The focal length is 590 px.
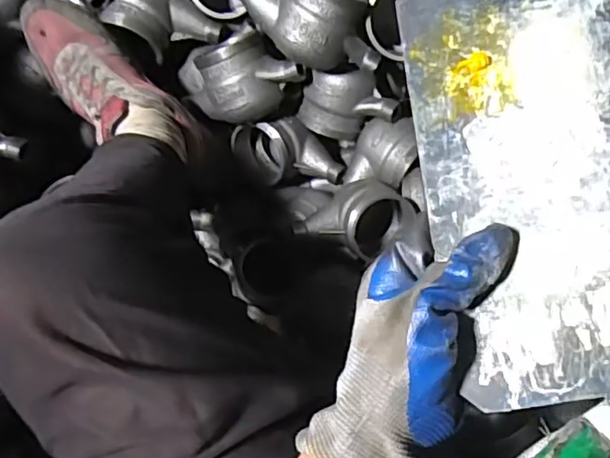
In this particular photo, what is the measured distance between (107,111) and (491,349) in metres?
0.465

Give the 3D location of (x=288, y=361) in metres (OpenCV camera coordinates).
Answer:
(-0.009, 0.080, 0.352)

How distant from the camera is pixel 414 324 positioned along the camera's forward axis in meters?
0.262

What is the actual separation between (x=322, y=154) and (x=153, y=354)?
0.441m

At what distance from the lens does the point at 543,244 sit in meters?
0.287

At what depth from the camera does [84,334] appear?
294mm

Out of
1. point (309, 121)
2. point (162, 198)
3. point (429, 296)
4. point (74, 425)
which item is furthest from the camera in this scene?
point (309, 121)

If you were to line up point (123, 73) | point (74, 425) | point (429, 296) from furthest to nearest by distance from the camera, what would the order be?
point (123, 73) > point (74, 425) > point (429, 296)

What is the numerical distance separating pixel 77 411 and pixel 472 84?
0.260m

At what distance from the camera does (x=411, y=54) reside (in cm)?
32.5

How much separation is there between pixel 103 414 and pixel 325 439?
0.358 feet

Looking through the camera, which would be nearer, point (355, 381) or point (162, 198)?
point (355, 381)

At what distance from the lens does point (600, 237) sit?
28.4cm

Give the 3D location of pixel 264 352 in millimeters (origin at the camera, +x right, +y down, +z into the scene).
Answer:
(-23, 72, 343)

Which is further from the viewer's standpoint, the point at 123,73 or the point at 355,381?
the point at 123,73

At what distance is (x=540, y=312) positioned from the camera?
0.916 ft

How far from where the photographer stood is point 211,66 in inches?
25.31

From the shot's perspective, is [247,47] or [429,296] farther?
[247,47]

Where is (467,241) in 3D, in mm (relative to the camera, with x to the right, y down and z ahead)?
(78, 7, 277)

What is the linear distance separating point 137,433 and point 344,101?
1.487 ft

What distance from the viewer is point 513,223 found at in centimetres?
29.3

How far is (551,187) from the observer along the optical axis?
0.963ft

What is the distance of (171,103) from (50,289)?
1.248 ft
